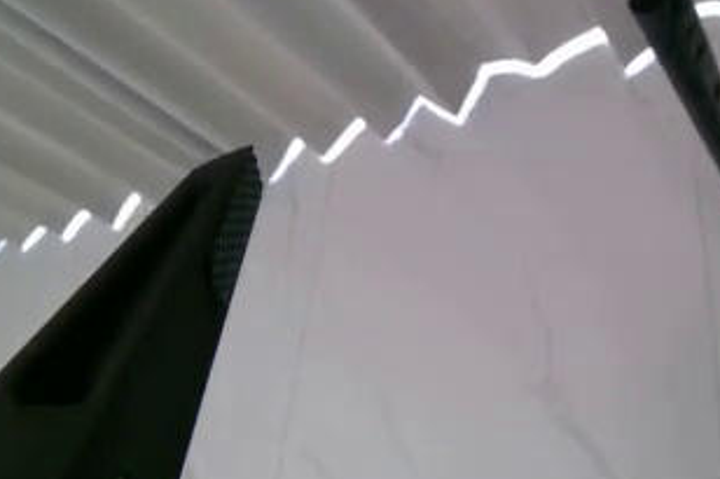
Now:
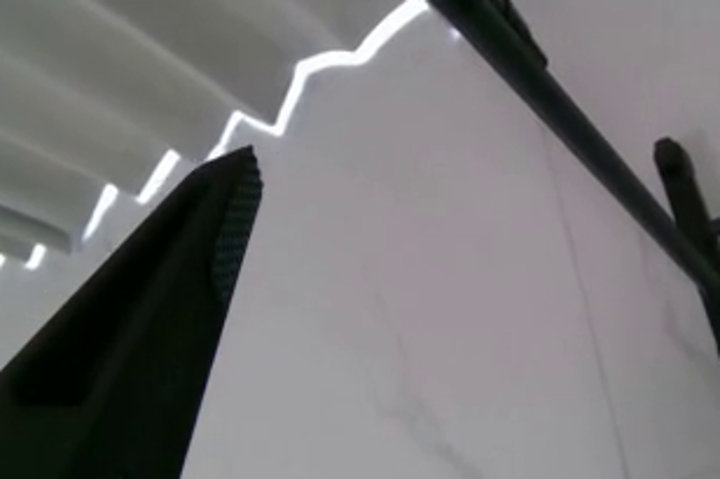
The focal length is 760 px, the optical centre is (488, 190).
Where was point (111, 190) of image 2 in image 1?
[297, 146]
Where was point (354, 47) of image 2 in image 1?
[535, 61]
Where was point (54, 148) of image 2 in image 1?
[266, 107]
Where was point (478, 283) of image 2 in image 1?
[620, 299]
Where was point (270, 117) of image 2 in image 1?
[453, 108]
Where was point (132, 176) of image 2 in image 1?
[320, 136]
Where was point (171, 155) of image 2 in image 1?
[359, 123]
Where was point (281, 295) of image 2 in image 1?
[444, 271]
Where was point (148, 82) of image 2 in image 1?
[358, 70]
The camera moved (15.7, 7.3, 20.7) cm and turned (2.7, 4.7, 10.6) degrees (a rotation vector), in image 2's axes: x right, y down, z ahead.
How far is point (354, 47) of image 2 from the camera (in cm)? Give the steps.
Same point in image 1: (535, 61)
Lens distortion: small
Without the rotation = (535, 61) rotated by (-2.7, -4.7, -10.6) degrees = (452, 97)
Disparity in x = 452 − 354 = 98 px
Pixels from centre = 452 − 488 = -36 px
Depth = (focal length × move right − pixels from centre × move ahead) / disparity = (760 × 15.7 − (-36) × 20.7) / 98 = (11932 − (-745.2)) / 98 = 12677.2 / 98 = 129.4 cm
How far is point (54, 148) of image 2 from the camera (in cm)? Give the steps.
Same point in image 1: (266, 107)
Lens distortion: small
Without the rotation = (266, 107) rotated by (-2.7, -4.7, -10.6) degrees = (189, 190)
Disparity in x = 189 − 54 = 135 px
Pixels from centre = 189 − 488 = -299 px
Depth = (focal length × move right − pixels from centre × move ahead) / disparity = (760 × 15.7 − (-299) × 20.7) / 135 = (11932 − (-6189.3)) / 135 = 18121.3 / 135 = 134.2 cm
